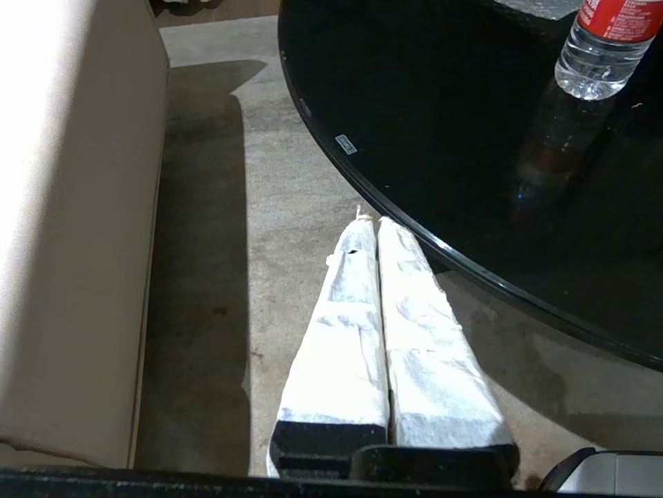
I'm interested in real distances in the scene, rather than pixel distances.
The Euclidean distance from the spot at pixel (101, 84) to the spot at pixel (7, 321) measures 13.7 inches.
Between the spot at pixel (540, 99) and the spot at pixel (101, 84), the one that comes first in depth is the spot at pixel (540, 99).
The spot at pixel (123, 312) appears at a camera distance of 21.6 inches.
Relative to the camera, the spot at pixel (222, 340) sits at a depth of 30.1 inches.
From where the picture was taken, the spot at pixel (630, 337) is about 11.5 inches away.
The spot at pixel (7, 321) appears at a camera distance of 13.6 inches.
The actual distance between the spot at pixel (630, 337) and the spot at pixel (540, 99) is close to 9.6 inches.
